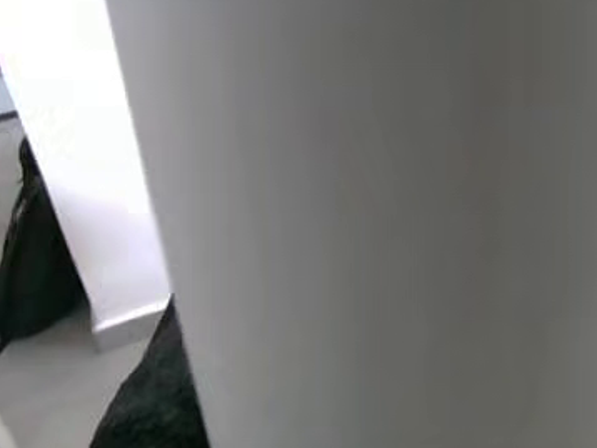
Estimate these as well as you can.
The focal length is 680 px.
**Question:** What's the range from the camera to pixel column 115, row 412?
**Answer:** Close to 6.9 cm.

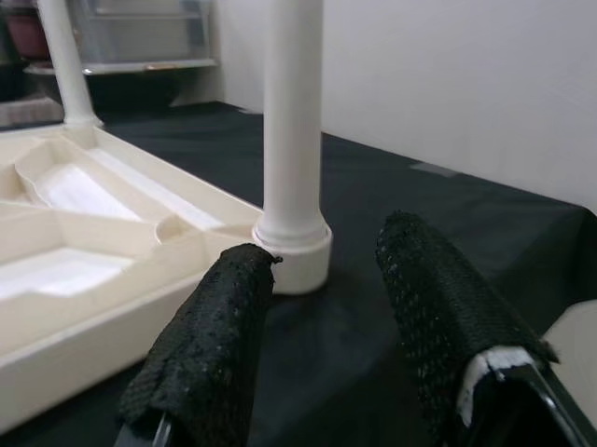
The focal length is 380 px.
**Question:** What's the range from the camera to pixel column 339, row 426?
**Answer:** Close to 18.4 cm.

